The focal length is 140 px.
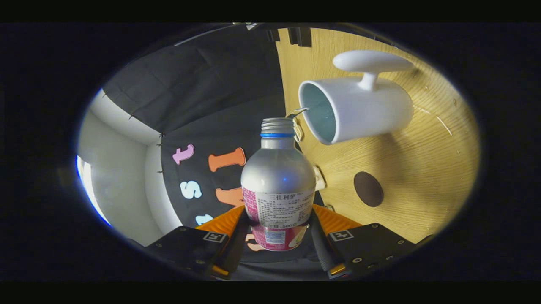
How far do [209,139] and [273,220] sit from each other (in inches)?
41.51

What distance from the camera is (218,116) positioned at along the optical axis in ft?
3.063

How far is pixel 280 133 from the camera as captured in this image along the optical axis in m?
0.099

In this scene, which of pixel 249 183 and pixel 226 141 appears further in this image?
pixel 226 141

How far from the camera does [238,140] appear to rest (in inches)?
39.59

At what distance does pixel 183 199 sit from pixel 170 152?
0.510m

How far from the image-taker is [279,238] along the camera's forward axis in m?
0.105

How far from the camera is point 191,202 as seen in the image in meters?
0.954

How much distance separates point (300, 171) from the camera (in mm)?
98

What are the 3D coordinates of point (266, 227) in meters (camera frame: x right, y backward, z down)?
(-0.006, -0.104, 0.068)

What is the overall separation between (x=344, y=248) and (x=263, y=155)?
0.298 ft

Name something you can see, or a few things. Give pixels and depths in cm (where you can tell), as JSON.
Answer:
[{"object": "cup", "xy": [359, 109]}, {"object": "coaster", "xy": [368, 189]}, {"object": "wooden table", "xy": [406, 186]}, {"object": "bottle", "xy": [278, 186], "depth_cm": 9.1}]

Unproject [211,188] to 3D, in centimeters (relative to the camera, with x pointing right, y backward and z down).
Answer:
(-47.5, -96.2, 26.7)

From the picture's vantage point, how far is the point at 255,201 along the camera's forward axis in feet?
0.326

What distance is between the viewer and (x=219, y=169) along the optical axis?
3.216 feet

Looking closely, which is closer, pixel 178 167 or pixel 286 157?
pixel 286 157

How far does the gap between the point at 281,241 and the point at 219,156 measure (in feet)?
3.221

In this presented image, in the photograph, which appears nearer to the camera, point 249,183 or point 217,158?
point 249,183
